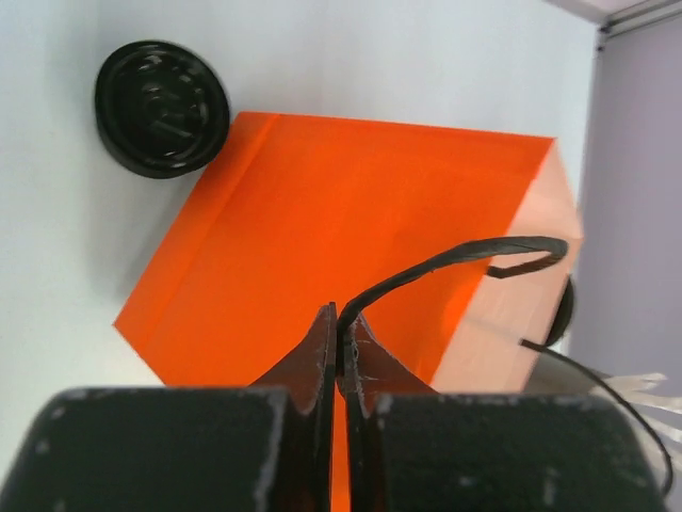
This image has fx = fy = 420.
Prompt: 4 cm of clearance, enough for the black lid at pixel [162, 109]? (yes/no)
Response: No

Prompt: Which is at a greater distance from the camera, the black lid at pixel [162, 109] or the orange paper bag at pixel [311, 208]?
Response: The black lid

